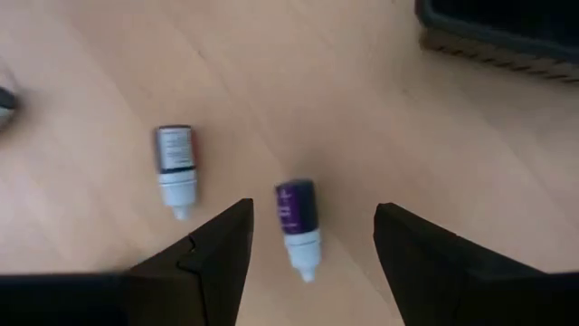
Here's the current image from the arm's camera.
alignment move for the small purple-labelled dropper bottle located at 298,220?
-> 6 mm left, then 19 mm down.
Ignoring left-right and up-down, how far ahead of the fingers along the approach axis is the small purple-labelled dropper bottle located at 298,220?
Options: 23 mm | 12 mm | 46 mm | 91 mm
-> 23 mm
